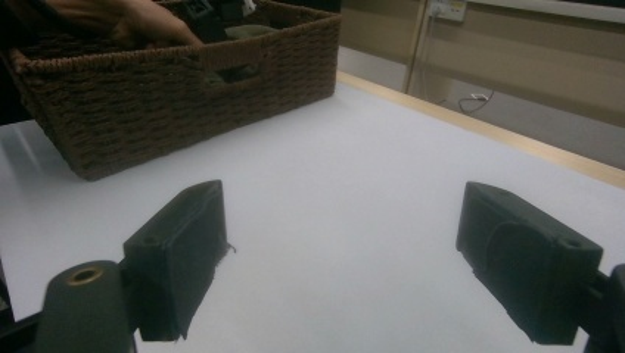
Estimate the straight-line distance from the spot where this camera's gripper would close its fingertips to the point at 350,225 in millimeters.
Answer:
188

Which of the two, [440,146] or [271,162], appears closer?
[271,162]

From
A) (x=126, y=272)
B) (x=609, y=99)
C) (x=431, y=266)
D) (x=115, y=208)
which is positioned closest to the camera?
(x=126, y=272)

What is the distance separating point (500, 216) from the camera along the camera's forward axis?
7.9 centimetres

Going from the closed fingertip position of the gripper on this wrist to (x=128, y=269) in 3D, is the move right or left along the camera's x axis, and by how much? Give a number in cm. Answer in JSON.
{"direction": "left", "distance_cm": 4.5}

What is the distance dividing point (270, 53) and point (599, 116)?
4.652ft

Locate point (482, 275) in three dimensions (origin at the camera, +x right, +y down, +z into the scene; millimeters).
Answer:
(46, 27, 87)

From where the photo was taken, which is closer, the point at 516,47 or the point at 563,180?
the point at 563,180

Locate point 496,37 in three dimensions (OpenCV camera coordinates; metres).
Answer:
(0.725, -0.548, 1.253)

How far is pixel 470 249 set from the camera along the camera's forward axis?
0.09 metres

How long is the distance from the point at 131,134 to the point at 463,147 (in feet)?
1.31

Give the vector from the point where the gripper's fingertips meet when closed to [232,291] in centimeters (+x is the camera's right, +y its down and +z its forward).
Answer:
(-6.8, 7.9, 12.3)

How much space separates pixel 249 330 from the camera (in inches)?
8.36

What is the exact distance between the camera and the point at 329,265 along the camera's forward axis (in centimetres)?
25.7

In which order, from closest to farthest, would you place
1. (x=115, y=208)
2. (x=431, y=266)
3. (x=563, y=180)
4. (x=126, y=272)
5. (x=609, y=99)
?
(x=126, y=272) < (x=431, y=266) < (x=115, y=208) < (x=563, y=180) < (x=609, y=99)

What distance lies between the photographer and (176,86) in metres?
0.35

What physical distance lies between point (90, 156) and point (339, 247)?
0.27 metres

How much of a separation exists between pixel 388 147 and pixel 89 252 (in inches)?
13.13

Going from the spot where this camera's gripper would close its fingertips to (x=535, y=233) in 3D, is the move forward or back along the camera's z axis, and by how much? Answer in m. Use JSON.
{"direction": "back", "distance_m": 0.043}

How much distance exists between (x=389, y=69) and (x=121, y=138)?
4.790 ft

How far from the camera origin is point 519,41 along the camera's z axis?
121.6cm

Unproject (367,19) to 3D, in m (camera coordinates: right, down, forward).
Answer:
(0.266, -0.748, 1.523)

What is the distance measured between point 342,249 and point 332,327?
0.228 feet

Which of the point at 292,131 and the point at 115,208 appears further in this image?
the point at 292,131

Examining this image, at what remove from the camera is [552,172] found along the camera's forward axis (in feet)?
1.23

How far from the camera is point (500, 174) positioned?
37.1cm

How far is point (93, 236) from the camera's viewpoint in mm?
276
